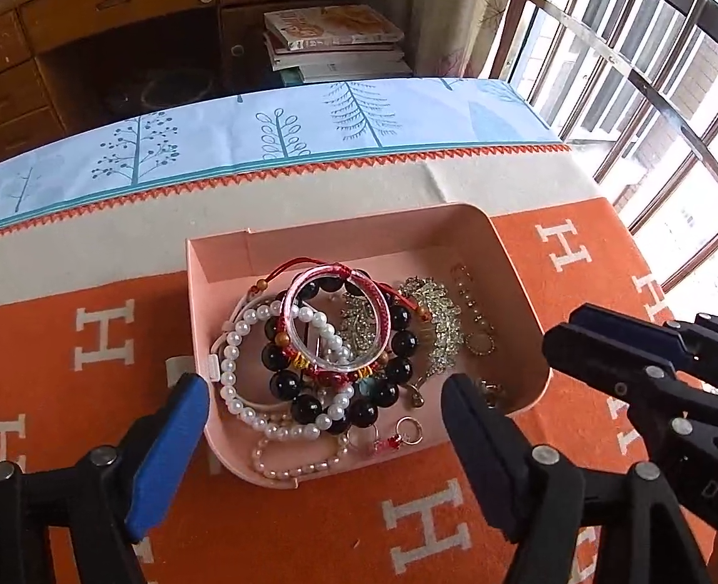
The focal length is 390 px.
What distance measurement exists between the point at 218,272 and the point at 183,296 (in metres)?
0.03

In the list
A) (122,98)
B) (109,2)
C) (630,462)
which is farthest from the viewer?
(122,98)

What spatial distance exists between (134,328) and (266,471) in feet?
0.39

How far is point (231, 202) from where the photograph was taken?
10.24 inches

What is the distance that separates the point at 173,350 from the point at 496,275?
0.20 meters

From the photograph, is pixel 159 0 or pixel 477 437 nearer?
pixel 477 437

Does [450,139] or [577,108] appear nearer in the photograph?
[450,139]

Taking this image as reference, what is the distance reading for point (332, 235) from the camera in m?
0.22

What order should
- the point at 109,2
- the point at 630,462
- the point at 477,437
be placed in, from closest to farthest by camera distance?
the point at 477,437
the point at 630,462
the point at 109,2

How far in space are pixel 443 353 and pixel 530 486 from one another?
14.6 cm

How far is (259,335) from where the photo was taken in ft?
0.67

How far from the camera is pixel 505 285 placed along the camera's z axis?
0.21 meters

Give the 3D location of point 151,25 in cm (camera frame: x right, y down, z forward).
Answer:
(-50.5, -66.2, 68.1)

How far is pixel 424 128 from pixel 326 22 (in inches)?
19.59

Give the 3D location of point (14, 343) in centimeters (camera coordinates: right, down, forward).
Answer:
(-23.6, 4.1, 18.5)

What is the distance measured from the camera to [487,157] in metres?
0.32

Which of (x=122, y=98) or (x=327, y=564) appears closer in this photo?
(x=327, y=564)

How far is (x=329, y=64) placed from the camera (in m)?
0.64

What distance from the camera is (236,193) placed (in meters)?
0.26

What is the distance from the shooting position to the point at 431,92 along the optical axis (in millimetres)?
364

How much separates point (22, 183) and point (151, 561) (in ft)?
1.12

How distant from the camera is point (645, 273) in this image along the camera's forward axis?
284 mm

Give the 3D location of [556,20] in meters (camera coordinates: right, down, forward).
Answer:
(0.399, -0.509, 0.531)
